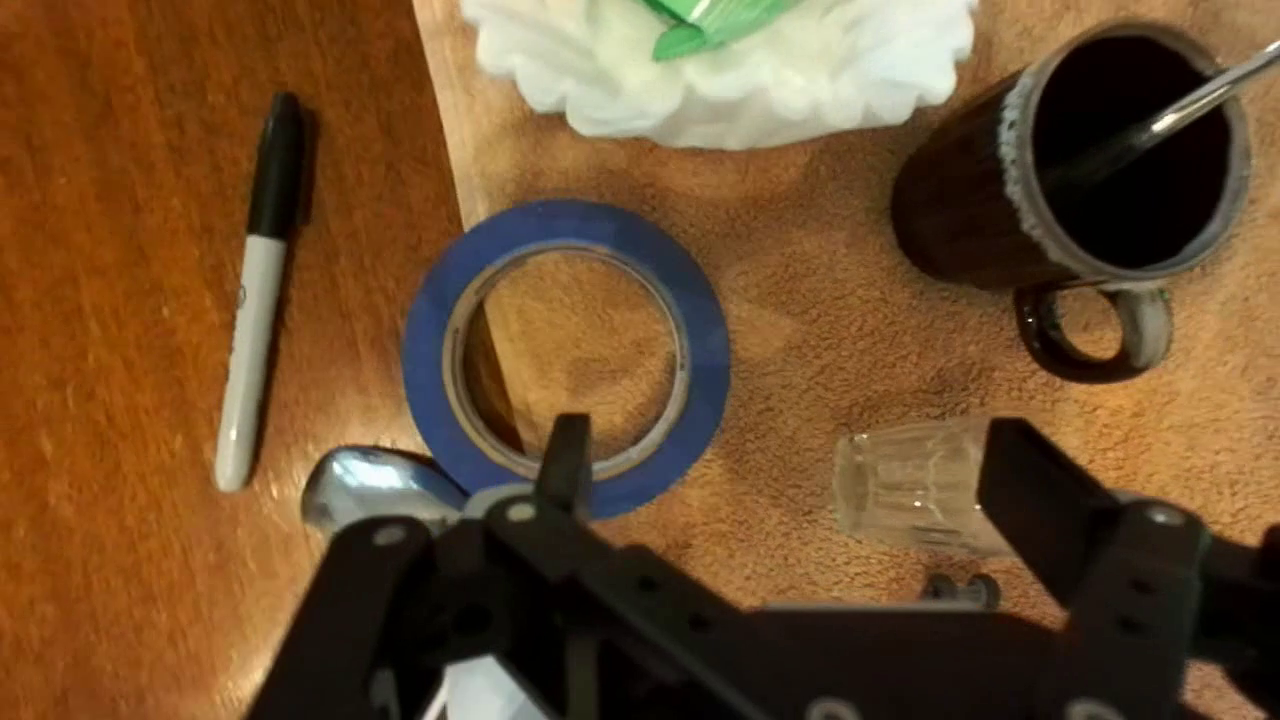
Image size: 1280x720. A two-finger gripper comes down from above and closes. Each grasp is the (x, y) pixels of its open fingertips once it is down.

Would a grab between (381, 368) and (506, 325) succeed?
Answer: Yes

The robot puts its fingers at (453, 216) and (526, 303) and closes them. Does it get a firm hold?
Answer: Yes

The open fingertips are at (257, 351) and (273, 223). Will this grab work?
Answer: No

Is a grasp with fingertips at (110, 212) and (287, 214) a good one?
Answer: No

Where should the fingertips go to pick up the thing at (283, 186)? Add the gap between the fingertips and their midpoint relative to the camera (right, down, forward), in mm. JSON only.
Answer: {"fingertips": [[212, 284], [315, 299]], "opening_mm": 33, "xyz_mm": [-129, -24, 250]}

